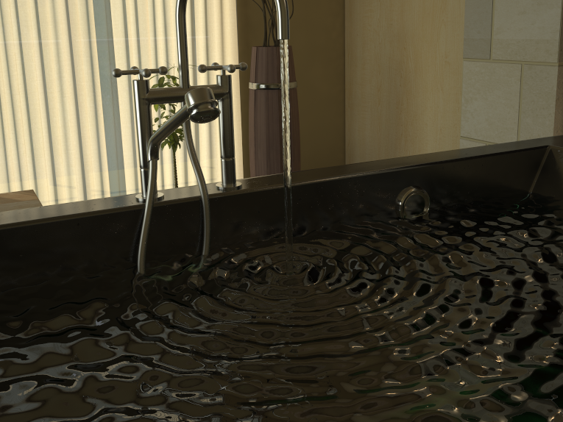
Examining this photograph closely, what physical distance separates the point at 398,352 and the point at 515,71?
170 centimetres

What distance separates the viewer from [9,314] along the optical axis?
1.05 metres

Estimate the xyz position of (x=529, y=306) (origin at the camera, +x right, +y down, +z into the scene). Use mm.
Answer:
(385, 149, 1007)

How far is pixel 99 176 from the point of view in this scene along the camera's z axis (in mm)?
3356

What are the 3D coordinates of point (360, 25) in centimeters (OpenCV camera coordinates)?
(45, -106, 367)

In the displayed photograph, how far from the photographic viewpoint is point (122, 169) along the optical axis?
338 cm

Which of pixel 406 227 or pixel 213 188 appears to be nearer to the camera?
pixel 213 188

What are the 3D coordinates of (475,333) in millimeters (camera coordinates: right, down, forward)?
(274, 174, 925)

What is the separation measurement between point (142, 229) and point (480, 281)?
61 centimetres

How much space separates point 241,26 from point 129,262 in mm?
2555

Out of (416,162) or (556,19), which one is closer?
(416,162)

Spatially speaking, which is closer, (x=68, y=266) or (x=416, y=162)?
(x=68, y=266)

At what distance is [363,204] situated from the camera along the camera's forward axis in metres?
1.44

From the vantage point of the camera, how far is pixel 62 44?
3.12m

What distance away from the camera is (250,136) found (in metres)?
2.97

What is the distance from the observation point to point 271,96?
9.36 feet

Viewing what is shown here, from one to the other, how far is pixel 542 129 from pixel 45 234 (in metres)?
1.72

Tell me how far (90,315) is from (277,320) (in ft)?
0.96

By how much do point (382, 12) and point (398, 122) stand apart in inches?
23.6

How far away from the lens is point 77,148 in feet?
10.8

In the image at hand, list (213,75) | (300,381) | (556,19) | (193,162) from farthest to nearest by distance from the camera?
(213,75), (556,19), (193,162), (300,381)

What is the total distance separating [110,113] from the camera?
331 centimetres

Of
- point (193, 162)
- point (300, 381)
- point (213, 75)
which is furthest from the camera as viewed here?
point (213, 75)
